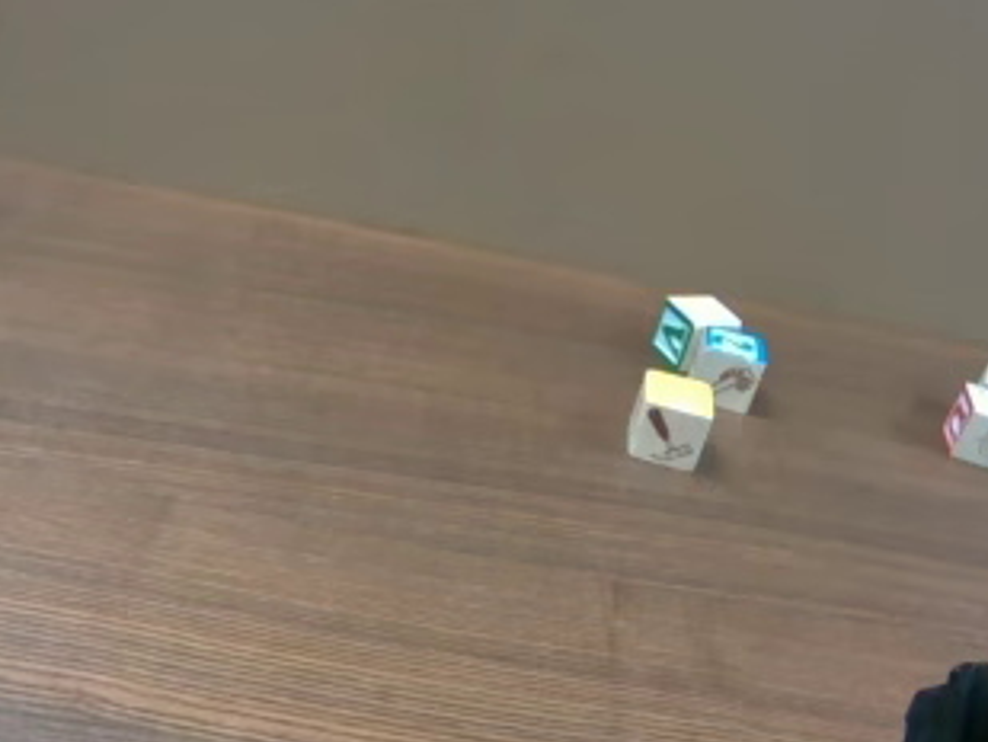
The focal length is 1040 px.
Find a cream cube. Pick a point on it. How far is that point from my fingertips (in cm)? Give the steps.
Where the fingertips would meet: at (426, 721), depth ≈ 9.5 cm
Cream cube: at (673, 404), depth ≈ 45.3 cm
Forward = object depth - fingertip depth = 45.3 - 9.5 = 35.8 cm
Right of the fingertips ≈ 10.4 cm
Down from the fingertips ≈ -1.2 cm
Distance = √(forward² + right² + down²) = √(35.8² + 10.4² + (-1.2)²) = 37.3 cm
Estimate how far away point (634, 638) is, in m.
0.365
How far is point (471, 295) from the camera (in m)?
0.576
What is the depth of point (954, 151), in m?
0.592
